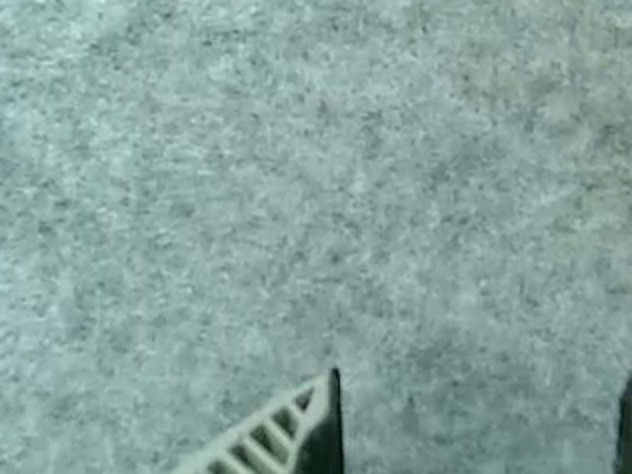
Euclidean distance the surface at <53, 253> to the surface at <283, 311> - 1.8 inches
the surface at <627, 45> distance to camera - 7.4 inches
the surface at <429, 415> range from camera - 6.6 inches
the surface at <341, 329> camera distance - 6.8 inches
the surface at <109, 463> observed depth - 6.7 inches
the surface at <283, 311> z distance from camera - 6.9 inches
